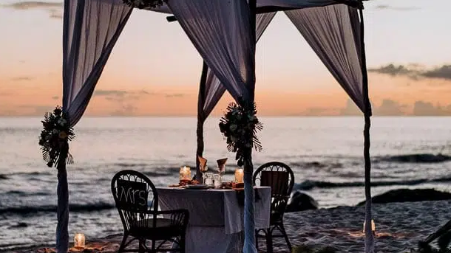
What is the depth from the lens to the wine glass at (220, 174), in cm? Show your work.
Edges: (222, 158), (217, 188)
Physical span across the view: about 33.8 cm
Span in pixels = sqrt((222 - 217)^2 + (188 - 158)^2) = 30 px
Focal length: about 690 px
Distance = focal length * physical span / span in pixels = 690 * 33.8 / 30 = 777.4 cm
